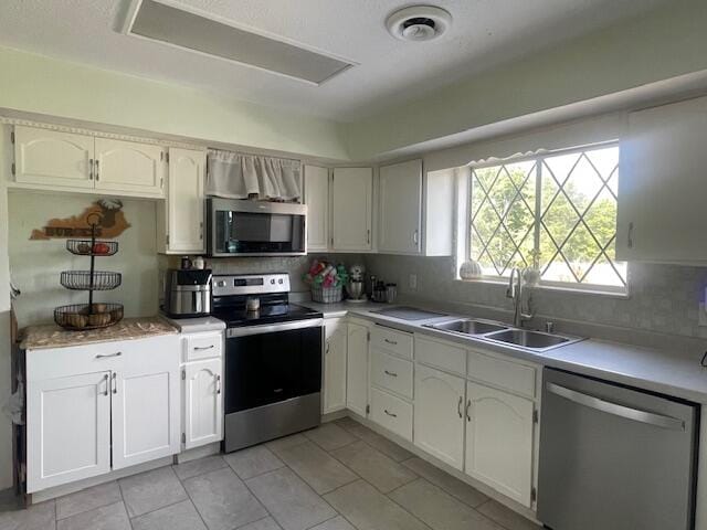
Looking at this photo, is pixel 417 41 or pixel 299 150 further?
pixel 299 150

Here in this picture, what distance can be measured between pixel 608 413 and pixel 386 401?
1488 mm

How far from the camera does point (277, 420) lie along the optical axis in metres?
2.93

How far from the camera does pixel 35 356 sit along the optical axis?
2148 mm

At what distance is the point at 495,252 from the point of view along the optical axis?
3.04 meters

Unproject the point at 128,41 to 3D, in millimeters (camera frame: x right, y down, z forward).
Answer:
(-1062, -1056, 2023)

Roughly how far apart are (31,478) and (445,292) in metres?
2.72

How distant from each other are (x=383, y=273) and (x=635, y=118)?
2282 mm

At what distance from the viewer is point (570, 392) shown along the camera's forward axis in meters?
1.86

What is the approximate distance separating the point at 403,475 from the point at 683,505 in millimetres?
1387

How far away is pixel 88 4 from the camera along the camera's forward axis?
1716mm

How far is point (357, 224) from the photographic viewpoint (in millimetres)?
3521

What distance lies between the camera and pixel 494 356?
2.21 meters

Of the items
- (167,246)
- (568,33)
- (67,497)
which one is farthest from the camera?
(167,246)

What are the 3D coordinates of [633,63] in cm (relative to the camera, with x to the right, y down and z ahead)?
(116, -83, 177)

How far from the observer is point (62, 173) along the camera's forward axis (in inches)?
94.1

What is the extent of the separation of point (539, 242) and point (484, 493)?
5.01 ft

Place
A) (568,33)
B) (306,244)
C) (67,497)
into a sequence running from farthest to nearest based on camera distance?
(306,244) > (67,497) > (568,33)

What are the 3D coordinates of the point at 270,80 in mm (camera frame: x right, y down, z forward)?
(-486, -1078, 2496)

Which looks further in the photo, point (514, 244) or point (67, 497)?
point (514, 244)

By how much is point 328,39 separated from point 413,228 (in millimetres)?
1535

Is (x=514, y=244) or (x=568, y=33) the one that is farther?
(x=514, y=244)

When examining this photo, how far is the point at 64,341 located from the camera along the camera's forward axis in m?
2.22
